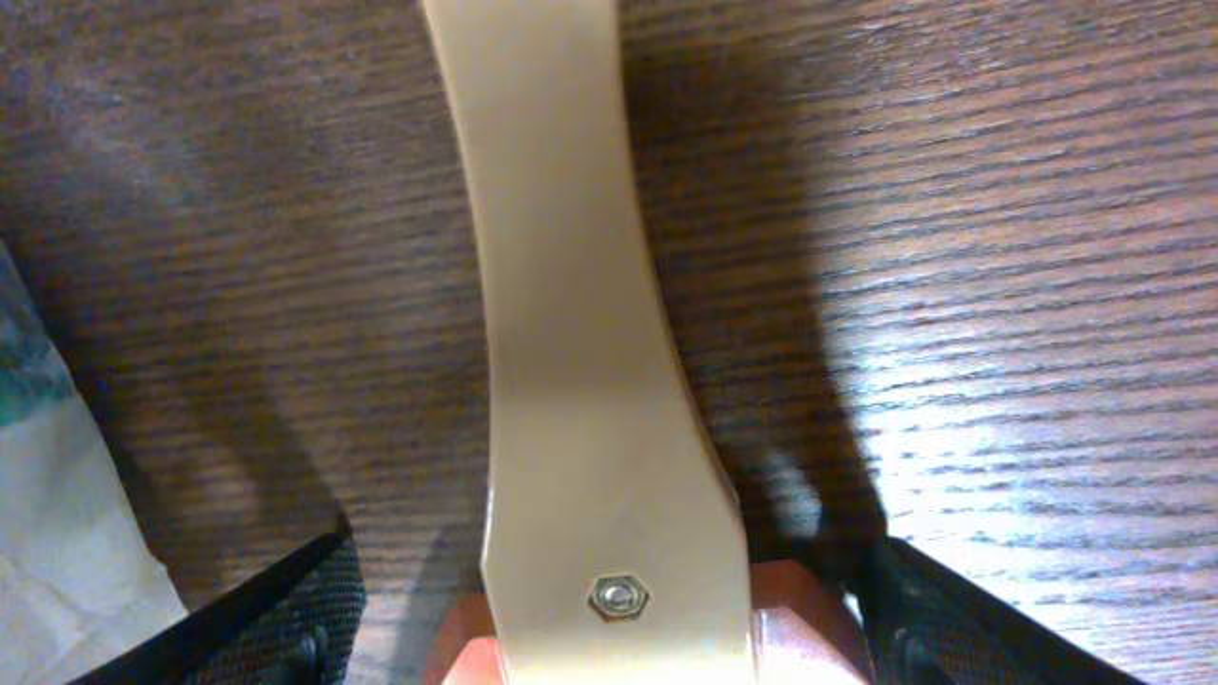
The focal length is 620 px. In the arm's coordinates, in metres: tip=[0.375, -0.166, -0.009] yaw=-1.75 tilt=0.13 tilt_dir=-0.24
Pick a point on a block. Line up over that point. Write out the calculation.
Block: pixel (800, 638)
Going straight down, the gripper lands at: (602, 566)
Error right in the image ≈ 0.026 m
Error up in the image ≈ 0.001 m
Image right, in the arm's axes = (cos(yaw), sin(yaw)) = (cos(-1.75), sin(-1.75)) = (-0.178, -0.984)
Image up, in the arm's axes = (-sin(yaw), cos(yaw)) = (0.984, -0.178)
Move = error right × image right + error up × image up = 0.026 × (-0.178, -0.984) + 0.001 × (0.984, -0.178) = (-0.004, -0.026) m
New position = tip + move = (0.375, -0.166) + (-0.004, -0.026) = (0.371, -0.192) m
Length of the move = √((-0.004)² + (-0.026)²) = 0.026 m
Lined up to begin with (within 0.02 m)? 0.026 ≥ 0.02, so no
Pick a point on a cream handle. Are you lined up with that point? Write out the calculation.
Cream handle: pixel (552, 286)
Going straight down, the gripper lands at: (602, 566)
Error right in the image ≈ -0.006 m
Error up in the image ≈ 0.048 m
Image right, in the arm's axes = (cos(yaw), sin(yaw)) = (cos(-1.75), sin(-1.75)) = (-0.178, -0.984)
Image up, in the arm's axes = (-sin(yaw), cos(yaw)) = (0.984, -0.178)
Move = error right × image right + error up × image up = -0.006 × (-0.178, -0.984) + 0.048 × (0.984, -0.178) = (0.048, -0.003) m
New position = tip + move = (0.375, -0.166) + (0.048, -0.003) = (0.423, -0.169) m
Length of the move = √(0.048² + (-0.003)²) = 0.048 m
Lined up (within 0.02 m)? 0.048 ≥ 0.02, so no
